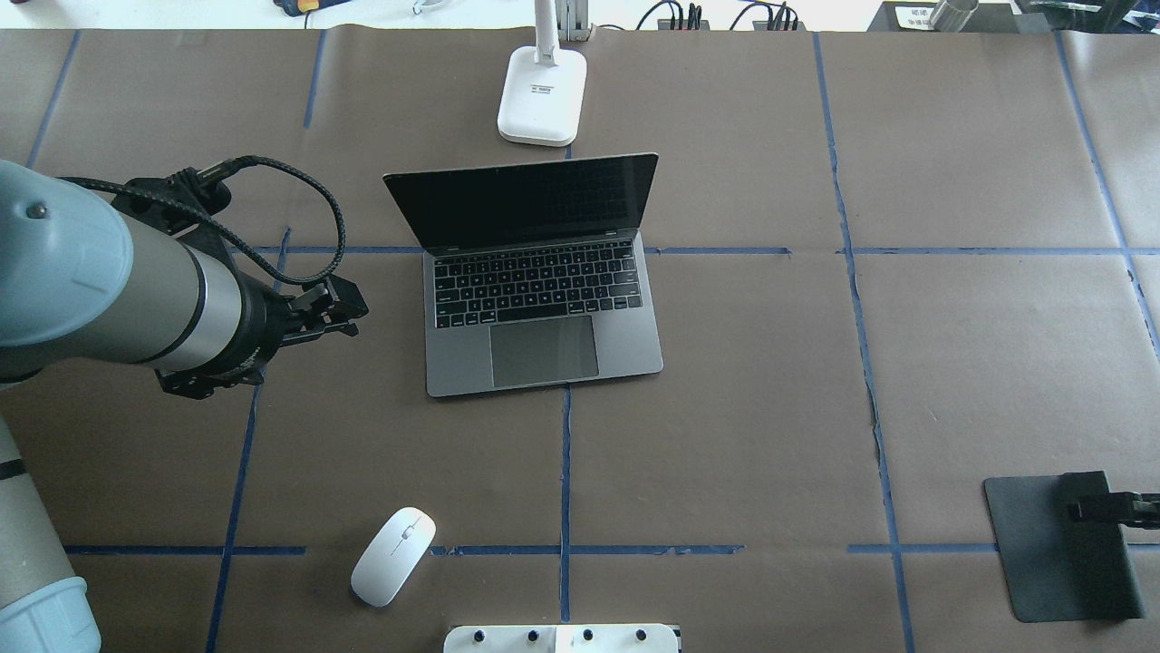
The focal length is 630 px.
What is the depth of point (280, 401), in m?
0.82
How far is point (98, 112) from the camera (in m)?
0.98
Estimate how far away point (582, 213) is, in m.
0.90
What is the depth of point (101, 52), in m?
1.02
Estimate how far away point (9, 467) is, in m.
0.31
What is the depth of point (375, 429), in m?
0.81
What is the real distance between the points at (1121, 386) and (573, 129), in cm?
82.6
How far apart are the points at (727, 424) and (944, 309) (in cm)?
34.8
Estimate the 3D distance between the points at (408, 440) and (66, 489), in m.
0.41
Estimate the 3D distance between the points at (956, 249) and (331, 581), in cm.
93.3
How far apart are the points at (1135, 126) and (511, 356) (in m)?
1.02
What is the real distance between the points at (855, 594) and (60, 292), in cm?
78.7
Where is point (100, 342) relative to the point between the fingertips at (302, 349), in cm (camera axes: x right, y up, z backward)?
2.0, 1.3, 26.3
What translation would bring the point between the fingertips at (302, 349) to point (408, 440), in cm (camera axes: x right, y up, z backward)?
3.0, -12.3, -23.4
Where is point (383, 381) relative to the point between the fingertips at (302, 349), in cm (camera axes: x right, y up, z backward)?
-1.0, -5.1, -26.2
